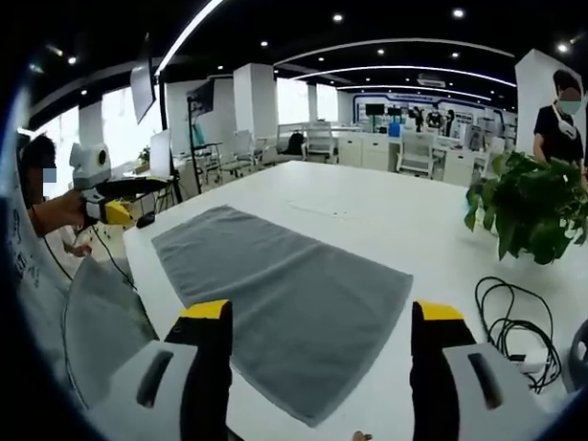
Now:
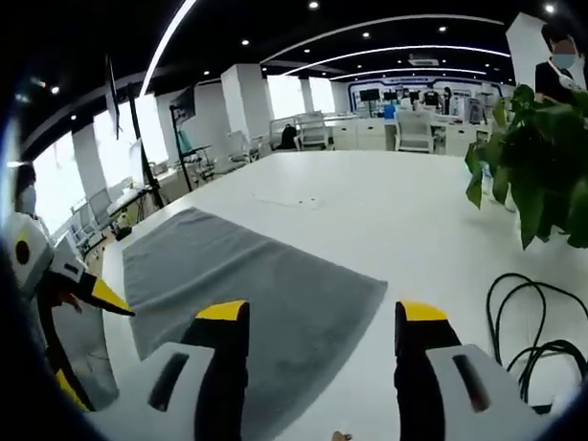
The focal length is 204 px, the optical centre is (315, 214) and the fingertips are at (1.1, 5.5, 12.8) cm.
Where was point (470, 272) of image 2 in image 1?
[462, 273]
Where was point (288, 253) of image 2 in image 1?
[340, 255]
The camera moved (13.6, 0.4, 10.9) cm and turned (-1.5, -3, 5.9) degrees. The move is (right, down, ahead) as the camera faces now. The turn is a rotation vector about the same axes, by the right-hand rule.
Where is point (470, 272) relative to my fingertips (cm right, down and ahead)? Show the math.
In image 1: (462, 273)
Lens distortion: too large to triangulate
Estimated depth ≈ 23.0 cm
Right of the camera ≈ 23.3 cm
Down from the camera ≈ 8.7 cm
From the fingertips = (right, down, depth) - fingertips = (23.3, 8.7, 23.0) - (1.1, 5.5, 12.8) = (22.2, 3.2, 10.2) cm
Between the fingers? no
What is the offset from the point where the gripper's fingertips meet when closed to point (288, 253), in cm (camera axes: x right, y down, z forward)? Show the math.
In image 1: (340, 255)
Lens distortion: small
Without the rotation = (340, 255) rotated by (1.5, 3, -5.9) degrees = (355, 246)
Parallax in x = 355 - 288 = 67 px
Pixels from centre = 355 - 315 = 40 px
Depth = (focal length · move right - pixels from centre · move ahead) / parallax = (204 · 13.6 - 40 · 10.9) / 67 = (2774.4 - 436) / 67 = 2338.4 / 67 = 34.9 cm
Right of the camera ≈ -4.6 cm
Down from the camera ≈ 7.0 cm
From the fingertips = (right, down, depth) - fingertips = (-4.6, 7.0, 34.9) - (1.1, 5.5, 12.8) = (-5.7, 1.5, 22.1) cm
Between the fingers? no
